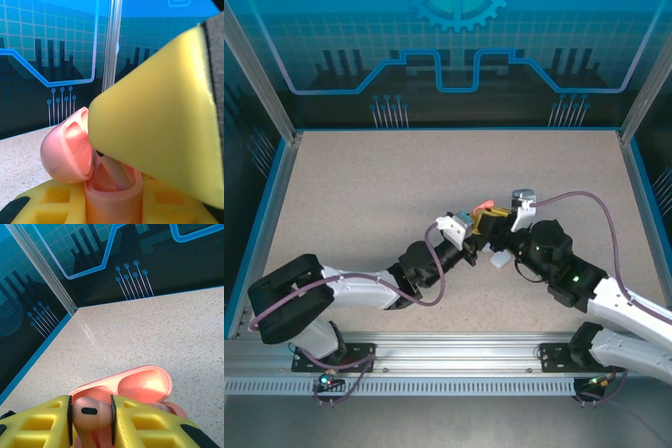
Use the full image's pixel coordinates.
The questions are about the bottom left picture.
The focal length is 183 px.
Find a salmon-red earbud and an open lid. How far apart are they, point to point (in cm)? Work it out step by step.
Salmon-red earbud: at (89, 412), depth ≈ 8.1 cm
Open lid: at (144, 385), depth ≈ 9.9 cm
Gap in the image plane ≈ 3.1 cm
Depth gap = 9.9 − 8.1 = 1.8 cm
Straight-line distance = √(gap in the image plane² + depth gap²) = √(3.1² + 1.8²) = 3.6 cm
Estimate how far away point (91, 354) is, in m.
0.578
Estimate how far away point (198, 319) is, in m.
0.459
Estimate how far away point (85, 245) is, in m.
0.659
